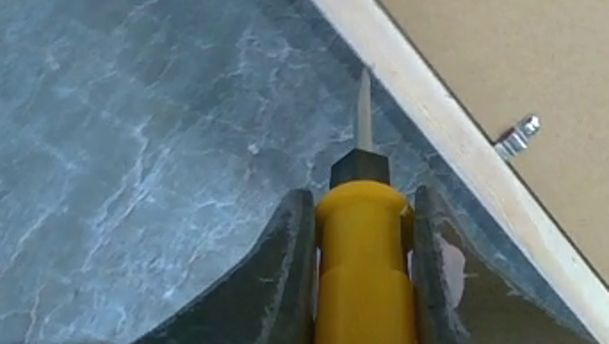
distance from camera to the point at 291,309:
92 mm
camera-to-point at 104,300 distance:
288 mm
the point at 508,307-to-point at 291,45 depth gap:
173 mm
distance from camera to the point at 63,81:
260 mm
distance from the point at 291,45 to the point at 269,91:
18 mm
the point at 269,91 depth value:
267 mm
the point at 194,282 depth estimate:
290 mm
